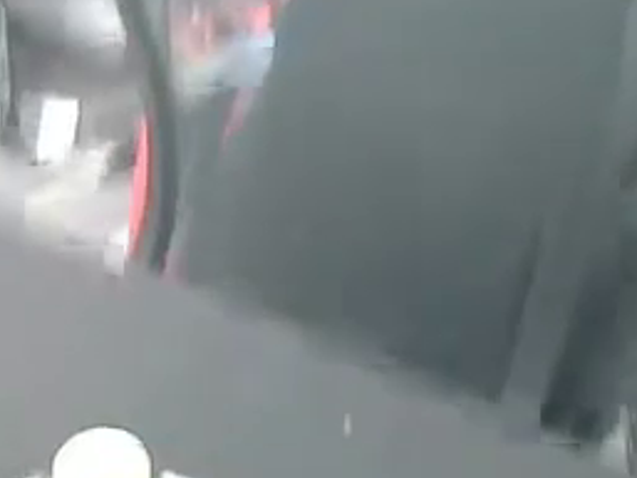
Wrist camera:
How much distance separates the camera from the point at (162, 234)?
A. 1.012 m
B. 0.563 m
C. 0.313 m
A
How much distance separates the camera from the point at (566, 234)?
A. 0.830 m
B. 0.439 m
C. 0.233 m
A
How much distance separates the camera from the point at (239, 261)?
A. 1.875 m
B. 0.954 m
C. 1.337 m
B
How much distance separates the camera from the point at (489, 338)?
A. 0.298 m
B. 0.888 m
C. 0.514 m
B
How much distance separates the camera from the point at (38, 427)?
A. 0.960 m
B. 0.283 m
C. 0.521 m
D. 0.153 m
C
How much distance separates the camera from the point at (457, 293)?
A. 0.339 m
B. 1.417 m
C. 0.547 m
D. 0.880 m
D
